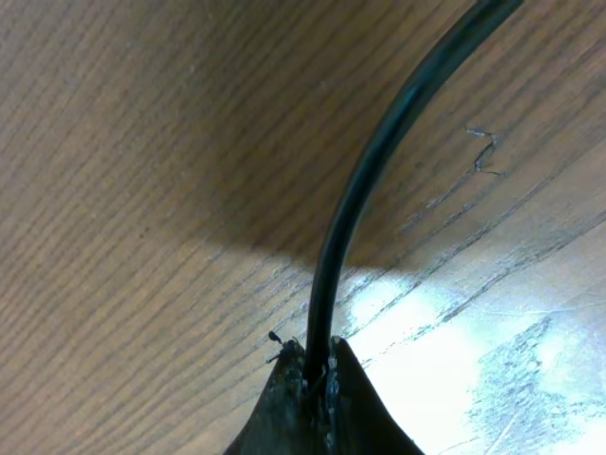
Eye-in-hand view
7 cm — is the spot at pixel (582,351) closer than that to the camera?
No.

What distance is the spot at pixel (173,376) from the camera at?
About 15.0 cm.

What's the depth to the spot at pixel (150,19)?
About 12.2 cm.

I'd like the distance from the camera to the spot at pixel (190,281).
About 14.0 cm.

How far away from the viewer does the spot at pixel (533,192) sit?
About 11.2 cm.

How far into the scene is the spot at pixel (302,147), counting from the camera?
About 12.2 cm.

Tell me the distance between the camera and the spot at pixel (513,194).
About 11.3 cm.

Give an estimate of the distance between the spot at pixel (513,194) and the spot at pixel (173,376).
About 12.9 cm.

